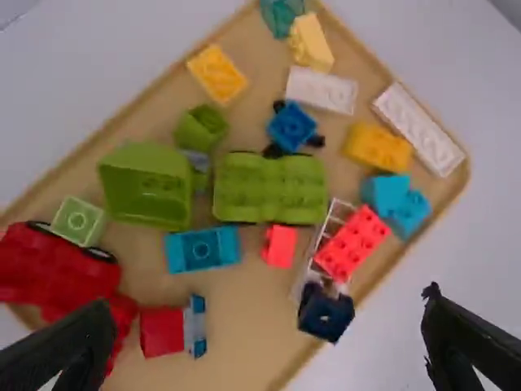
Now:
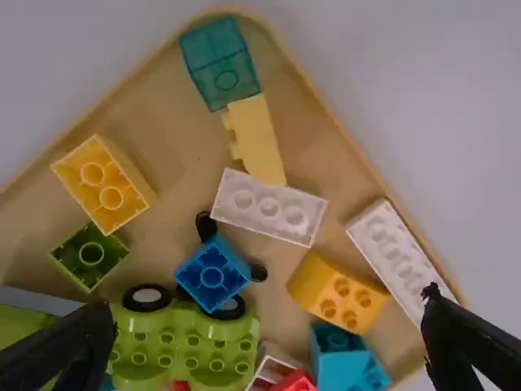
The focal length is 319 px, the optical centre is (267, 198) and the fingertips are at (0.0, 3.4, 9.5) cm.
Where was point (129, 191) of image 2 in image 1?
[234, 78]
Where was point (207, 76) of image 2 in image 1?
[278, 9]
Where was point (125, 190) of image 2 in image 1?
[231, 77]
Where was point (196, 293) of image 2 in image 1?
[283, 139]
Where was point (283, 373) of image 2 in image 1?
[347, 214]
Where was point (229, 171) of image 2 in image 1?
[294, 67]
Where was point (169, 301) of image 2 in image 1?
[260, 156]
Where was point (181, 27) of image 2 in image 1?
out of view
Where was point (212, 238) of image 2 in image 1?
[289, 103]
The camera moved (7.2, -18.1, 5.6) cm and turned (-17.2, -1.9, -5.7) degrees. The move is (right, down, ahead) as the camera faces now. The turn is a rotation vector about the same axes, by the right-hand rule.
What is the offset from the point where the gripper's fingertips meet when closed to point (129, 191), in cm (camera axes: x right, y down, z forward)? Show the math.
In image 1: (234, 78)
Lens distortion: small
Corrected for the turn = (234, 78) rotated by (17.2, 1.9, 5.7) degrees = (259, -52)
Parallax in y = -52 - 191 = -243 px
Pixels from centre = -52 - 198 = -250 px
Depth = (focal length × move down - pixels from centre × move ahead) / parallax = (319 × (-18.1) - (-250) × 5.6) / (-243) = (-5773.9 - (-1400)) / (-243) = -4373.9 / (-243) = 18.0 cm
Right of the camera = (x - centre x) × depth / focal length = (129 - 267) × 18.0 / 319 = -7.8 cm
Down from the camera = (y - centre y) × depth / focal length = (191 - 198) × 18.0 / 319 = -0.4 cm
Offset = (right, down, depth) - fingertips = (-7.8, -0.4, 18.0) - (0.0, 3.4, 9.5) = (-7.8, -3.8, 8.5) cm
Between the fingers? no
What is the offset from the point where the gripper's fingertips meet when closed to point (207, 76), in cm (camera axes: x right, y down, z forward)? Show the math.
In image 1: (278, 9)
Lens distortion: small
Corrected for the turn = (278, 9) rotated by (17.2, 1.9, 5.7) degrees = (323, -152)
Parallax in y = -152 - 76 = -228 px
Pixels from centre = -152 - 198 = -350 px
Depth = (focal length × move down - pixels from centre × move ahead) / parallax = (319 × (-18.1) - (-350) × 5.6) / (-228) = (-5773.9 - (-1960)) / (-228) = -3813.9 / (-228) = 16.7 cm
Right of the camera = (x - centre x) × depth / focal length = (207 - 267) × 16.7 / 319 = -3.1 cm
Down from the camera = (y - centre y) × depth / focal length = (76 - 198) × 16.7 / 319 = -6.4 cm
Offset = (right, down, depth) - fingertips = (-3.1, -6.4, 16.7) - (0.0, 3.4, 9.5) = (-3.1, -9.8, 7.2) cm
Between the fingers? no
